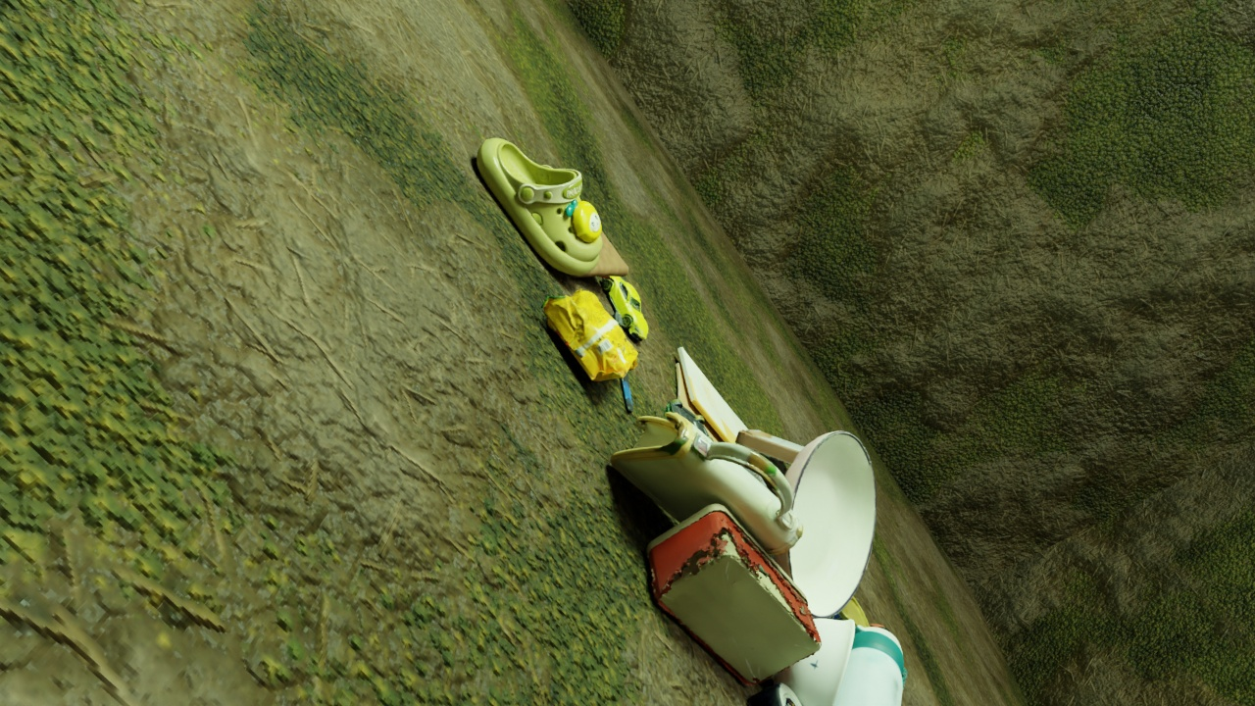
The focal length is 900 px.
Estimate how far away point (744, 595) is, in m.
0.755
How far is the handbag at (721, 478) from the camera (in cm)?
81.0
